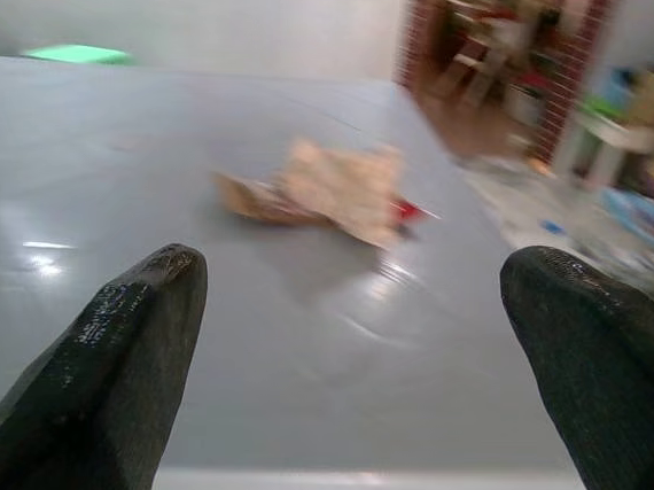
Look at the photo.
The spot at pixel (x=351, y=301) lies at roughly 0.335 m from the camera.
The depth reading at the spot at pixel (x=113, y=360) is 0.061 m.
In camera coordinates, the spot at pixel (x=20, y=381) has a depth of 0.060 m.
